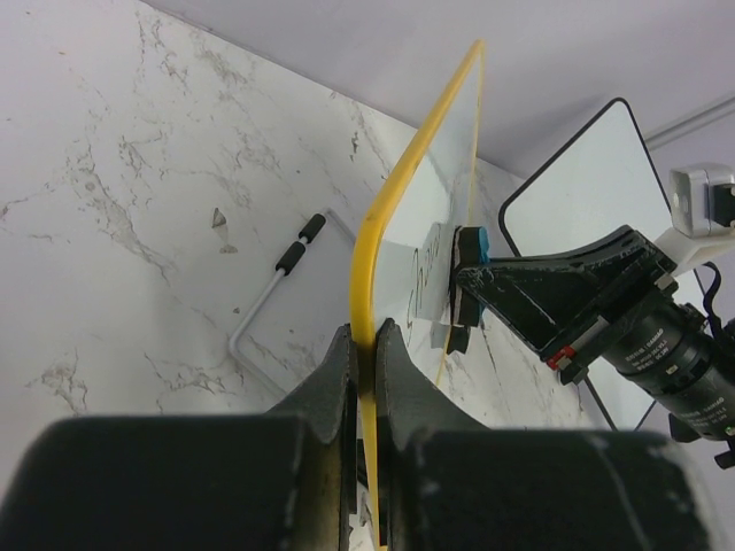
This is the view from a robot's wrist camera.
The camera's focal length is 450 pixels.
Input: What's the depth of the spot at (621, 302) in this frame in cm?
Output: 28.4
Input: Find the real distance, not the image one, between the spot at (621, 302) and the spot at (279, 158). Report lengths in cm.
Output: 25.5
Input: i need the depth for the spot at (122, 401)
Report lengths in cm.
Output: 19.5
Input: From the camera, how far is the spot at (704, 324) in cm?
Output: 28.8
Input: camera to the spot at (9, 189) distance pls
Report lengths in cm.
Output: 19.1
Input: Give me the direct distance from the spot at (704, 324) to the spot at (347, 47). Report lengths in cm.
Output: 34.4
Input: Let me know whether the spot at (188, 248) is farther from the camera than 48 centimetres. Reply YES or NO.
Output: NO.
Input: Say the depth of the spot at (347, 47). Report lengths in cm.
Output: 38.6
